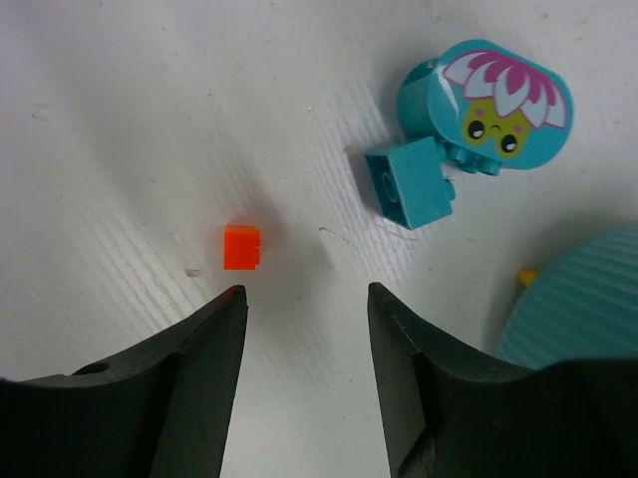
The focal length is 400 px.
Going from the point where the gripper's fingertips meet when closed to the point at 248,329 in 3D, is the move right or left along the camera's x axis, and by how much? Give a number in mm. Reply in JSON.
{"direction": "left", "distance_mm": 28}

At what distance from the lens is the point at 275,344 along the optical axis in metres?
0.19

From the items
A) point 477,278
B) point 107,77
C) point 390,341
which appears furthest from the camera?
point 477,278

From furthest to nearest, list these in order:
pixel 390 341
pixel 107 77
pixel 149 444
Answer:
pixel 107 77
pixel 390 341
pixel 149 444

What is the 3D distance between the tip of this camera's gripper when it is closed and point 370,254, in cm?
4.7

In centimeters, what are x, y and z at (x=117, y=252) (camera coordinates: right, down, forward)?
(-8.7, 0.5, 16.6)

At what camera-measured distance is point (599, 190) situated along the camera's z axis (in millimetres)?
197

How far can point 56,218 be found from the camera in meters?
0.16

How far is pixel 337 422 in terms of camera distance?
7.98 inches

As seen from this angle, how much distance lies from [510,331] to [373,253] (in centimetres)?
7.2

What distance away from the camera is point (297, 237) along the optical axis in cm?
17.8

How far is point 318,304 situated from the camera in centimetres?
18.6

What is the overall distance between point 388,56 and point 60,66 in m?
0.13

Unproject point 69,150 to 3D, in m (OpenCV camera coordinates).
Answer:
(-0.100, -0.036, 0.155)

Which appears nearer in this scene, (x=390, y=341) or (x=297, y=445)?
(x=390, y=341)

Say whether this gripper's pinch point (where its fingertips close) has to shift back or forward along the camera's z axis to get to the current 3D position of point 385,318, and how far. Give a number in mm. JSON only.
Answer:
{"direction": "back", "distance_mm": 42}

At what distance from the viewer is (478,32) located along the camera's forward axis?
0.17 metres

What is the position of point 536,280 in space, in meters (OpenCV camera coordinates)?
(0.100, 0.018, 0.181)

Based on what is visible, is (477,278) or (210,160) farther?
(477,278)

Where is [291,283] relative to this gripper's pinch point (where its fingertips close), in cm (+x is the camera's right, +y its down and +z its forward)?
(-0.8, 0.0, 3.3)

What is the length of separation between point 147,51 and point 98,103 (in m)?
0.03

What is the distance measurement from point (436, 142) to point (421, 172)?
14 millimetres

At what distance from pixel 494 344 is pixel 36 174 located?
22.7 centimetres

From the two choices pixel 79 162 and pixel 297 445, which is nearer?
pixel 79 162

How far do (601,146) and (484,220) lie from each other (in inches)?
2.72

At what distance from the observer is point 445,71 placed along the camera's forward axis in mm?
140

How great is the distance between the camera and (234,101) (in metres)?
0.16
